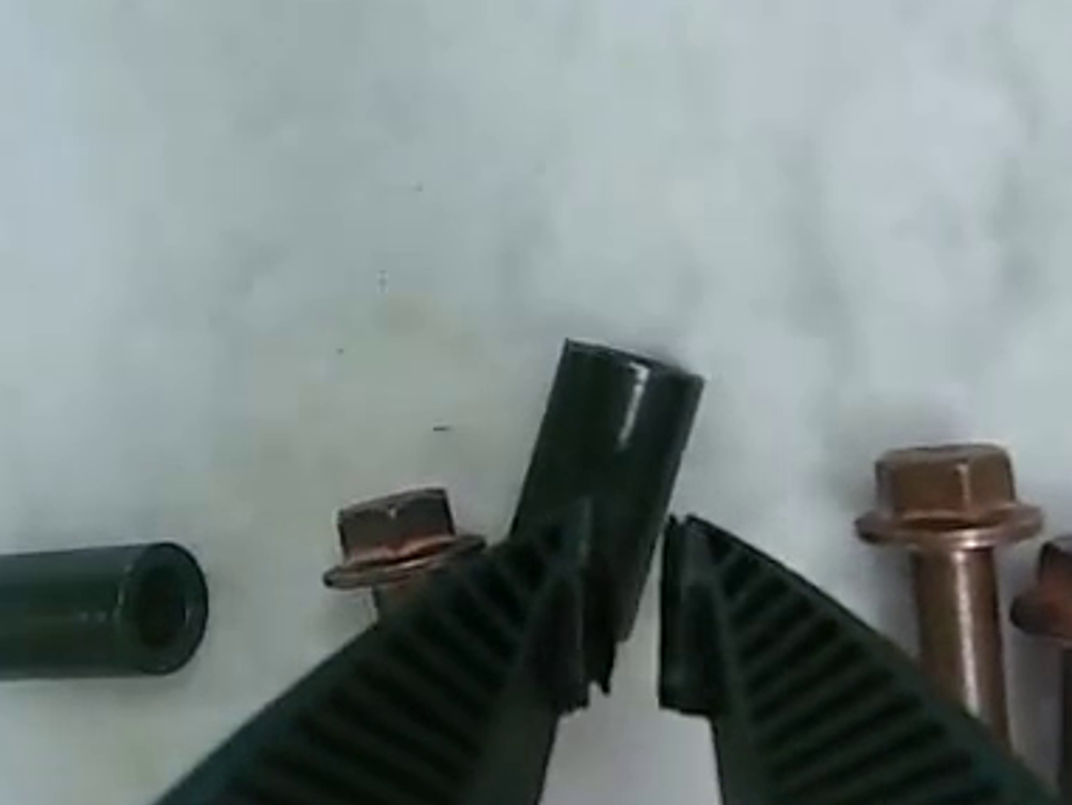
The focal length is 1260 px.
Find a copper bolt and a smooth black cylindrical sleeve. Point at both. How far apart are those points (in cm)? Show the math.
Copper bolt: pixel (398, 536), depth ≈ 15.7 cm
Smooth black cylindrical sleeve: pixel (80, 612), depth ≈ 16.7 cm
Gap in the image plane ≈ 4.5 cm
Depth gap = 16.7 − 15.7 = 1.0 cm
Distance = √(gap in the image plane² + depth gap²) = √(4.5² + 1.0²) = 4.6 cm
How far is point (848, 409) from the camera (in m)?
0.155
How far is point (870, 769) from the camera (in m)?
0.094
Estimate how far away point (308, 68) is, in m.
0.176
